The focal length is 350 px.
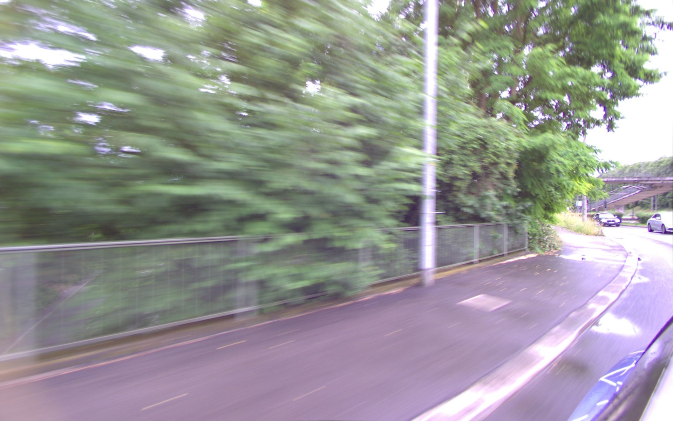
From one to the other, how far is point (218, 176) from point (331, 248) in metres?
1.95

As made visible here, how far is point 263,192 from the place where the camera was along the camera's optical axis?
4.68 m

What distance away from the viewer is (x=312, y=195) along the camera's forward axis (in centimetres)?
462

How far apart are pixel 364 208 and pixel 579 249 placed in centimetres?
1162

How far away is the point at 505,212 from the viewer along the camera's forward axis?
11.2m

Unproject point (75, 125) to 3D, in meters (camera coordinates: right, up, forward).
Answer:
(-2.54, 0.77, 3.44)

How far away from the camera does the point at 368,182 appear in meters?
5.61

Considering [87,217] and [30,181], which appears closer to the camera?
[30,181]

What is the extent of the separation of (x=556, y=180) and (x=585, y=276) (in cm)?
343

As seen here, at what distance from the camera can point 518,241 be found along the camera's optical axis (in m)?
11.0

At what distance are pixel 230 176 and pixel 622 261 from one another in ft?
36.6

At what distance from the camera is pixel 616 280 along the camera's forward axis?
717cm

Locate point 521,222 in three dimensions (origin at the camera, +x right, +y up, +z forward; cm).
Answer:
(564, -46, 1036)

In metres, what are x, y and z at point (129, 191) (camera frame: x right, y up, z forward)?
(-2.09, 0.15, 3.60)

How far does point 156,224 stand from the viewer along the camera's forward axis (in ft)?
15.0

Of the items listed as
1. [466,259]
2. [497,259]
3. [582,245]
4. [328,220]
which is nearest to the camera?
[328,220]

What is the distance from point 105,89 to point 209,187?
4.25 ft

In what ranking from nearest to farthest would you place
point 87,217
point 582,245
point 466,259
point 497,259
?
point 87,217 < point 466,259 < point 497,259 < point 582,245

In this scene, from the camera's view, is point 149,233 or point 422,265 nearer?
point 149,233

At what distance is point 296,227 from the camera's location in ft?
16.3

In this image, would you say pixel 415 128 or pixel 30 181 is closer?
pixel 30 181

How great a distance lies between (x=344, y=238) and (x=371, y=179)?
87cm

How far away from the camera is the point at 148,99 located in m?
3.92
